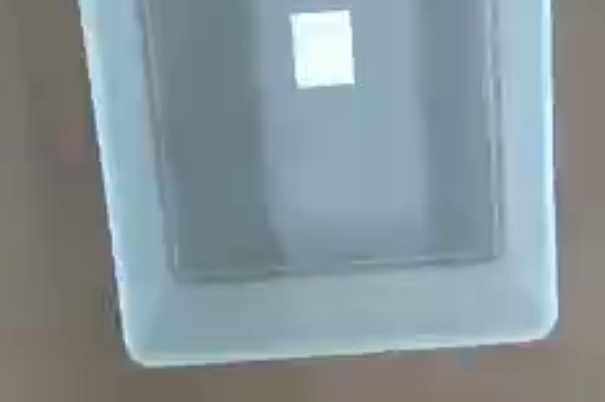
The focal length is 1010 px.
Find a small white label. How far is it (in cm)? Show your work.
Pixel: (324, 53)
Endpoints: (320, 11), (325, 87)
Span in pixels = sqrt((325 - 320)**2 + (87 - 11)**2) = 76 px
Real span ~ 4.6 cm
Depth = focal length * real span / span in pixels = 1010 * 4.6 / 76 = 61.1 cm
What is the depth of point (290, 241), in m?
0.64
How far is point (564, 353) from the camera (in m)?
0.66
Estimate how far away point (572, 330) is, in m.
0.65
